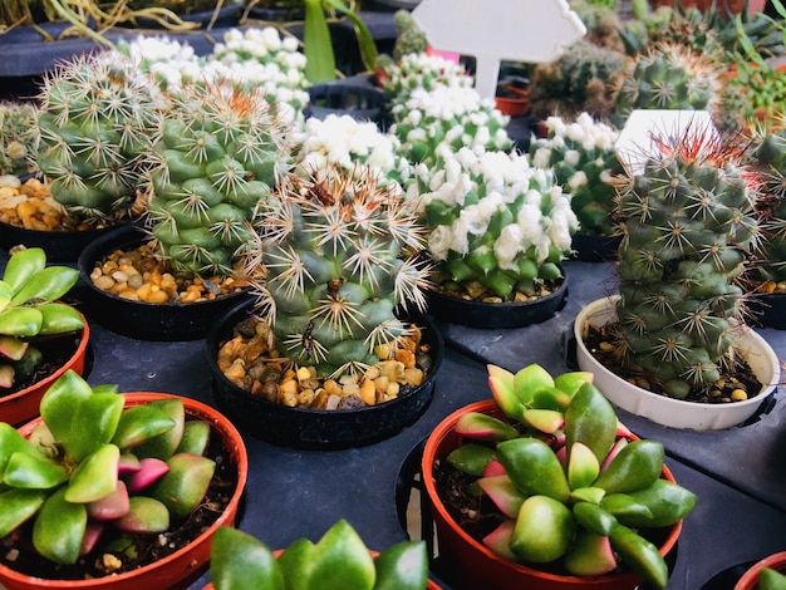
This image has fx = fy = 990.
### Find the true width of the black plastic pot at (317, 419).
Options: 0.040m | 0.021m | 0.080m | 0.157m
0.080m

### Find the distance between the black plastic pot at (317, 419) and the camera.
Options: 2.829m | 0.367m | 1.431m | 0.724m
0.367m

